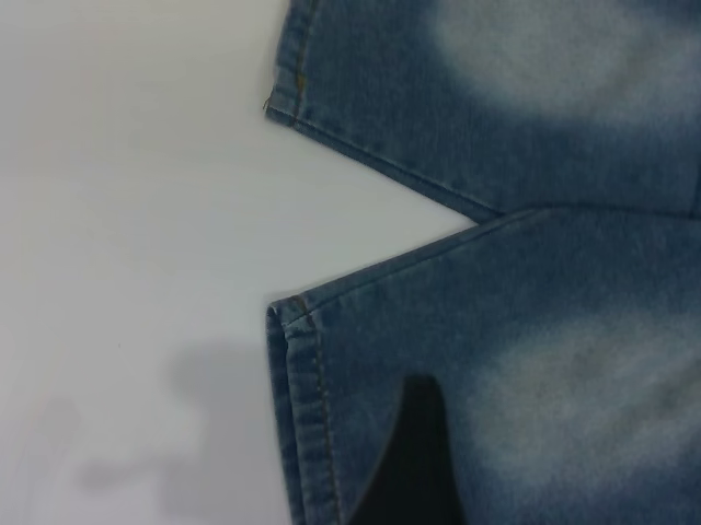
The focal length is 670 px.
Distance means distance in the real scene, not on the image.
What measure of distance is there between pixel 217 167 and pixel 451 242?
12.3 centimetres

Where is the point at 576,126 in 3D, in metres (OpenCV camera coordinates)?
(0.114, -0.075, 0.351)

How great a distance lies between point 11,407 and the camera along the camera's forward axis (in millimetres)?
304

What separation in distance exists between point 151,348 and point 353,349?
0.09 metres

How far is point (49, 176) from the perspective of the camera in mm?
326

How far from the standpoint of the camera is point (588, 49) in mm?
360

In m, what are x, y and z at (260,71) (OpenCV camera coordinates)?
(-0.050, -0.103, 0.347)

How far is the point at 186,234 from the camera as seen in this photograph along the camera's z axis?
32.8 centimetres

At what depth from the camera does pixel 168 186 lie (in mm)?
331

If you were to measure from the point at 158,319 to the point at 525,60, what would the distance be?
0.750 ft

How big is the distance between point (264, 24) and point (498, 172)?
14.4 cm

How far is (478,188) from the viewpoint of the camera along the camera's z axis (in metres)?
0.34

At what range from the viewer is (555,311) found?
0.33 meters

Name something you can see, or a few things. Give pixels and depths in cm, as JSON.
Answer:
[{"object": "hem", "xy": [296, 383], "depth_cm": 31.7}]

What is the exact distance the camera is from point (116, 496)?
11.88 inches
